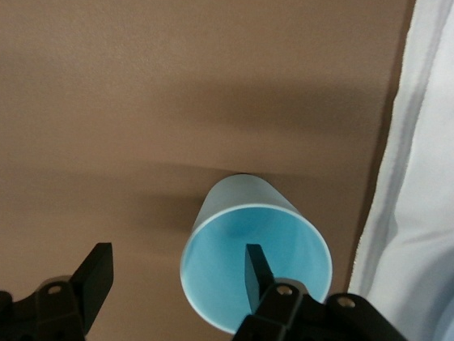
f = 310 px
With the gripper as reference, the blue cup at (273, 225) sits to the right.
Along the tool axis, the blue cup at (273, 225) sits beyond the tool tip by 6.6 cm.
